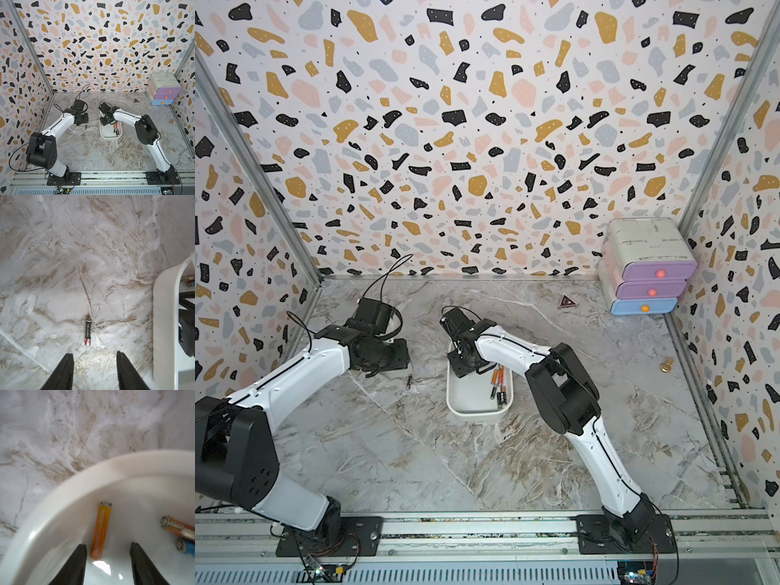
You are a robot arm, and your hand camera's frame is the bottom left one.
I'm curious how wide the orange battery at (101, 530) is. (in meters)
0.01 m
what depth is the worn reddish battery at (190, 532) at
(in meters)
0.08 m
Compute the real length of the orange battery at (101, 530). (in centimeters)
5 cm
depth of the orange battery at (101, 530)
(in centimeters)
9 cm
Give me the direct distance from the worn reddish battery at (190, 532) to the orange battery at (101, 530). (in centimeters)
7 cm
